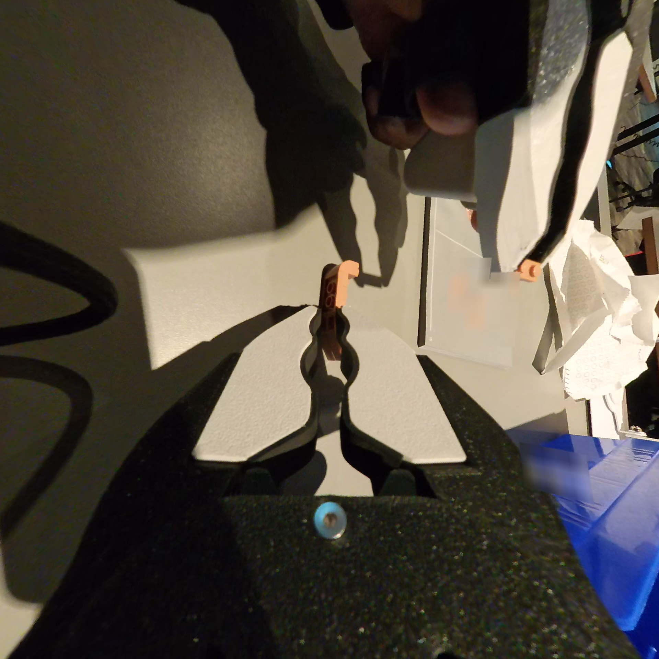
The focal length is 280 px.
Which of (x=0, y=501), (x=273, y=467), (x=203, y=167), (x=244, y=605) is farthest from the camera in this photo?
(x=203, y=167)

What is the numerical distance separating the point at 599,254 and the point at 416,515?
1.383 feet

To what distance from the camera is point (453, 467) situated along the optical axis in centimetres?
6.3

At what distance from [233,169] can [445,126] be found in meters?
0.10

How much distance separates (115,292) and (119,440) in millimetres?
57

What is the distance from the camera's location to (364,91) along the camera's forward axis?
14.6cm

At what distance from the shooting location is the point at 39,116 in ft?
0.34

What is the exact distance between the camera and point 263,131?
150 mm

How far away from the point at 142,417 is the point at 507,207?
0.16 metres

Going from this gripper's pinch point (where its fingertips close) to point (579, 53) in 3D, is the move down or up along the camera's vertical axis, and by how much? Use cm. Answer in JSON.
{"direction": "up", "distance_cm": 7.7}

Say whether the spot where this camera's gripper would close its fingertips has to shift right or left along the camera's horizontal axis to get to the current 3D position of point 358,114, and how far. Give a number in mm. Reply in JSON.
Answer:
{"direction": "right", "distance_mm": 20}

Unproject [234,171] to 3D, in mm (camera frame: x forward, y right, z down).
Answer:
(140, -48, -80)

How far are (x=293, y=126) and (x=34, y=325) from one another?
0.16 m

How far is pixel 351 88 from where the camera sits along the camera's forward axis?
7.44 inches

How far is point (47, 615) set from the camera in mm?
42

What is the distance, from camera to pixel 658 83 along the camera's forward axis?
336.5cm

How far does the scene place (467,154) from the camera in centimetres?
10.6

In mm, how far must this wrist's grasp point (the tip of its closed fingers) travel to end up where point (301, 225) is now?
54

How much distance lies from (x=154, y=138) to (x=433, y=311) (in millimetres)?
191

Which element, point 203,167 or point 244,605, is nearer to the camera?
point 244,605

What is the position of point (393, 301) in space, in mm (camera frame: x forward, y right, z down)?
(192, 44, -19)

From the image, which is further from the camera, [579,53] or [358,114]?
[358,114]

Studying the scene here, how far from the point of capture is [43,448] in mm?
95

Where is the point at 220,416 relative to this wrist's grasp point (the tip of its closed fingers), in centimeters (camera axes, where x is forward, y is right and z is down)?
(-7.1, -2.8, 3.2)

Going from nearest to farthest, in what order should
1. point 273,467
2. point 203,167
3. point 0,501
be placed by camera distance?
point 273,467
point 0,501
point 203,167

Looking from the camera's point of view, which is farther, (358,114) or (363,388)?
(358,114)

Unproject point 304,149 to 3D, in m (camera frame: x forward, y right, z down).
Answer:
(0.164, -0.015, -0.107)
